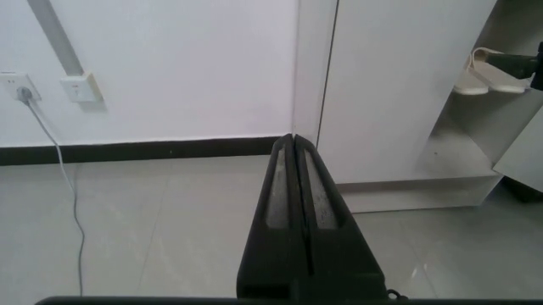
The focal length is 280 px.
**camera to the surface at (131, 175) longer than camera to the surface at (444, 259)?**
yes

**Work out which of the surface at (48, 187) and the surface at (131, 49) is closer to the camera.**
the surface at (131, 49)

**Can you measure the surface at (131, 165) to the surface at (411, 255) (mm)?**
approximately 912mm

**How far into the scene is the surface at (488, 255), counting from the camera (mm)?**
approximately 755mm

